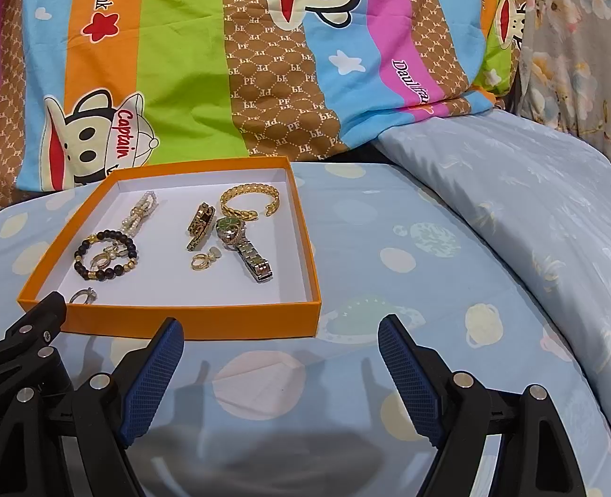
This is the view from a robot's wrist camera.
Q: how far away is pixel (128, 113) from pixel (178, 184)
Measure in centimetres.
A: 19.4 cm
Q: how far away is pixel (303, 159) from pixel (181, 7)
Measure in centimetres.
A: 35.7 cm
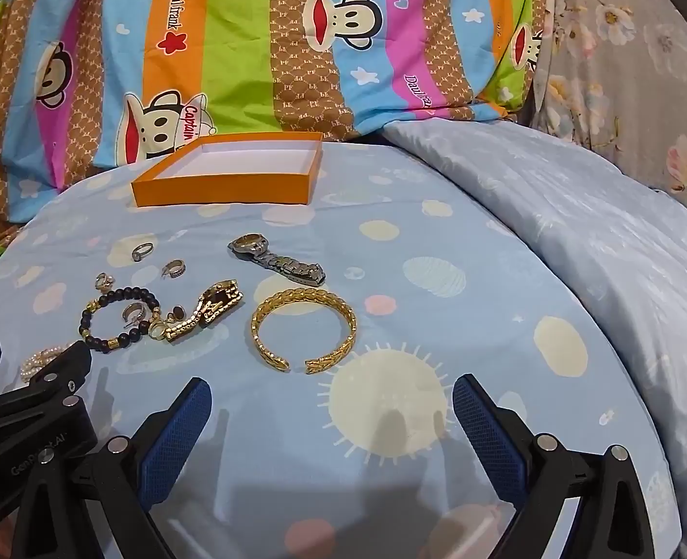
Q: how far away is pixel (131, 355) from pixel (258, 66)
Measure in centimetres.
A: 60.3 cm
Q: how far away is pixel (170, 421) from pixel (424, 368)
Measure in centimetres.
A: 12.9 cm
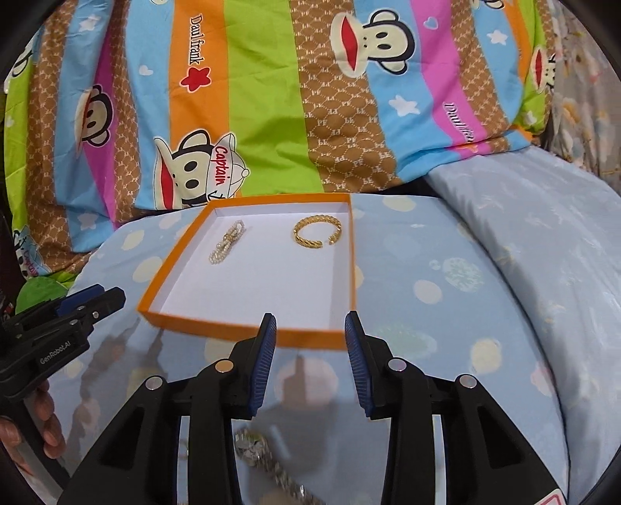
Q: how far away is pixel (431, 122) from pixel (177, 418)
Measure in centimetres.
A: 55.8 cm
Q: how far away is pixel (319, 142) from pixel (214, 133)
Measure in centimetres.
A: 21.1 cm
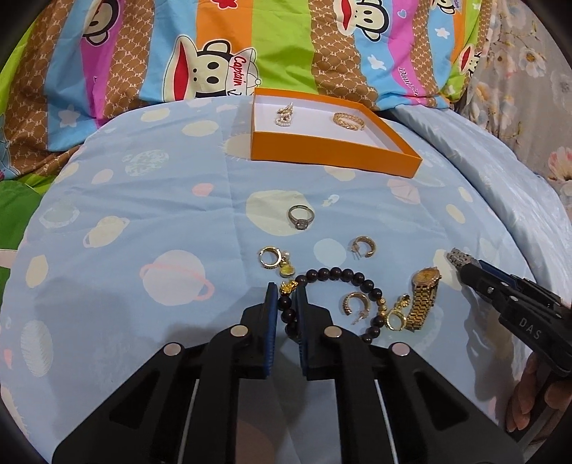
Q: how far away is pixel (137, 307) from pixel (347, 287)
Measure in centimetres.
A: 13.6 cm
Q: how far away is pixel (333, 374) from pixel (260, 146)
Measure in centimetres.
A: 19.7 cm
